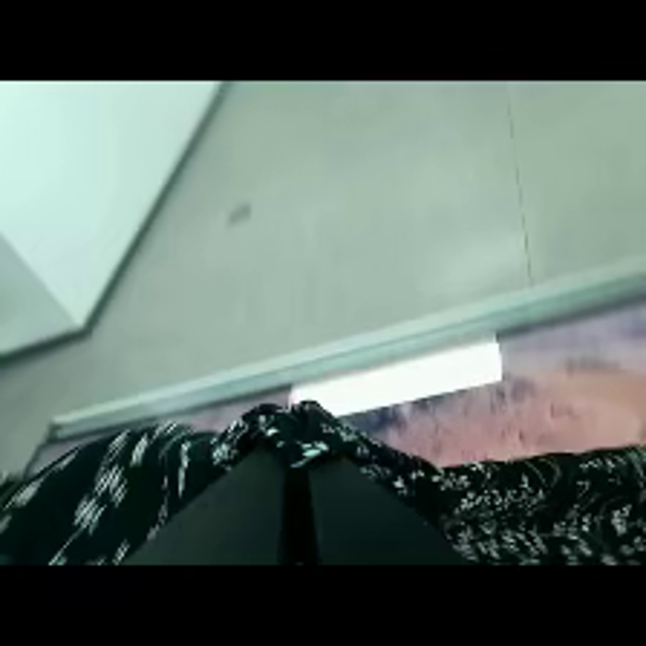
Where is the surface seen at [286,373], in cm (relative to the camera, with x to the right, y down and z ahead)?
(0.9, 2.3, 107.4)

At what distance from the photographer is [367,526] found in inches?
4.61

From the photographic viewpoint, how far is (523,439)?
2.645 ft

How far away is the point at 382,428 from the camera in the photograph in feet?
3.04

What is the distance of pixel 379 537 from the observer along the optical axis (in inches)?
4.42

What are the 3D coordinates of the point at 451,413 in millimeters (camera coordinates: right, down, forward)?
(228, 73, 888)

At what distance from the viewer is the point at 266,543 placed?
109mm

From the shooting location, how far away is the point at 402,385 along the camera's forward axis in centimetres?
97.5

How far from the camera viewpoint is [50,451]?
118.6 centimetres

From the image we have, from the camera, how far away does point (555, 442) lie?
2.565 feet

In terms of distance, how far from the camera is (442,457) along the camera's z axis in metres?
0.85
